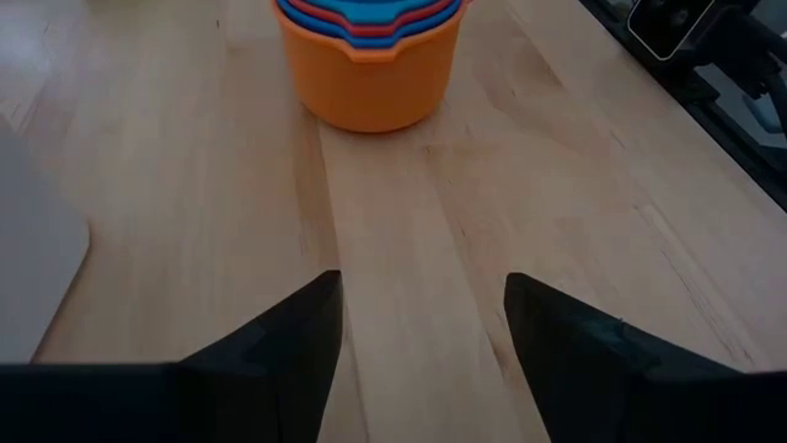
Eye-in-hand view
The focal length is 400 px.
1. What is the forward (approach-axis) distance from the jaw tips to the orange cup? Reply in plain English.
Measured along the approach axis, the fingertips are short of the orange cup by 0.079 m.
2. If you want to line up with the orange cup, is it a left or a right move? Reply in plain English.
To grasp the orange cup, the jaws have to slide left.
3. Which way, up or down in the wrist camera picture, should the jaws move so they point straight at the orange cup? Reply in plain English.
For the jaws to point directly at the orange cup, the camera frame direction is up.
